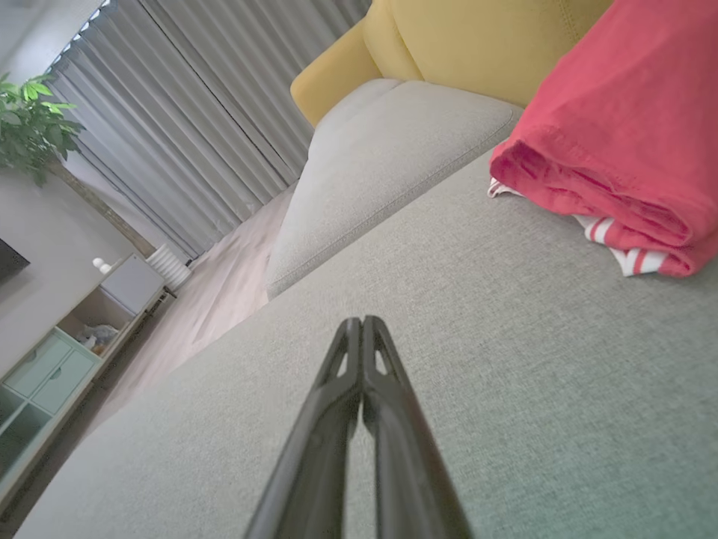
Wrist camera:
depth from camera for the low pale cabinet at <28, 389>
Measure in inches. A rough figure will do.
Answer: 68
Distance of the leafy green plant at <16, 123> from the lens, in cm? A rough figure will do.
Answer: 253
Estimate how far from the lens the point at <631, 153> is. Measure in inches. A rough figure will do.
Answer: 7
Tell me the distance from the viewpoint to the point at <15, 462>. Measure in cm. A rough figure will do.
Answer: 162
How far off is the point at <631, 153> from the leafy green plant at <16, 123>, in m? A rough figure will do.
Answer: 3.57
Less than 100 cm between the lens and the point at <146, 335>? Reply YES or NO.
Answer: NO
